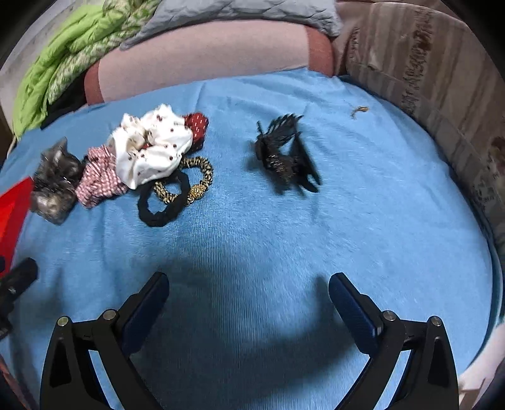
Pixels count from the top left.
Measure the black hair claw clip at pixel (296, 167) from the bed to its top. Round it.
3 cm
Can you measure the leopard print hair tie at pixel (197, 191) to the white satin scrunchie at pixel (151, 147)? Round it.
6 cm
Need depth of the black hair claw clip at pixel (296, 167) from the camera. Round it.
15 cm
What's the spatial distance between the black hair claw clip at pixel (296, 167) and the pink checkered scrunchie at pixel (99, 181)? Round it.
19 cm
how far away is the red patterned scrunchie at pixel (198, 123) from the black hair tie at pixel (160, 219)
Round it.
12 cm
